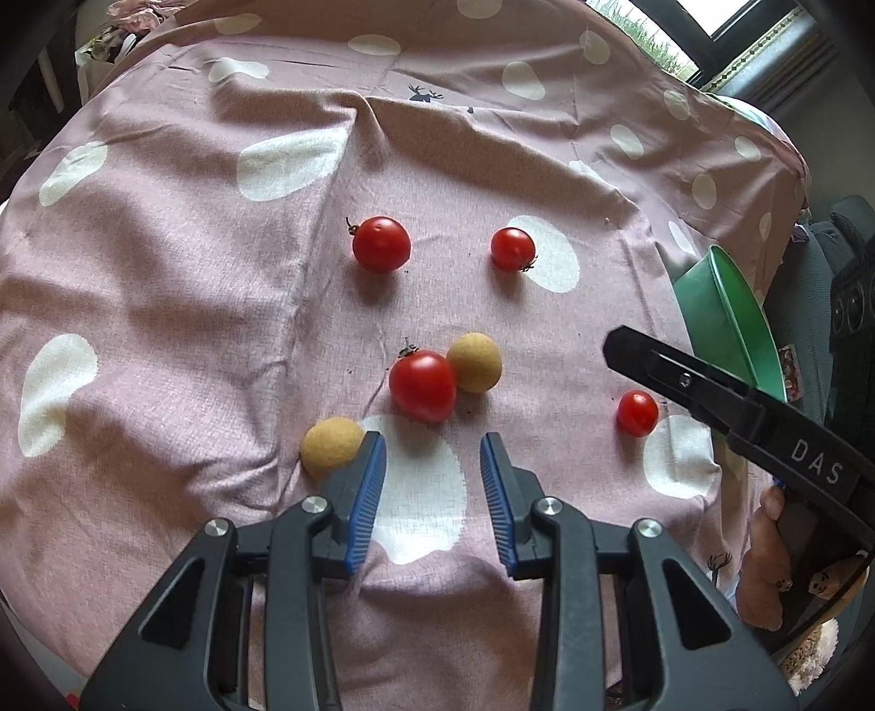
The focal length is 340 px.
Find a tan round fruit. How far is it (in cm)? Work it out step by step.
Location: (474, 362)
Edge pixels: (465, 334), (487, 390)
Span in the image = √((487 − 465)² + (390 − 334)²) = 60 px
Actual span ≈ 2.8 cm
Depth = focal length × actual span ÷ span in the image = 340 × 2.8 ÷ 60 = 15.9 cm
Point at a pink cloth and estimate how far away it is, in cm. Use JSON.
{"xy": [192, 307], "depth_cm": 10.8}
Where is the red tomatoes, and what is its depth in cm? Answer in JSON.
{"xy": [423, 386], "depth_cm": 13.4}
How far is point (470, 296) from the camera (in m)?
0.19
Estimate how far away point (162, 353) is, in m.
0.11
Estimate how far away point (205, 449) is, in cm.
8.4
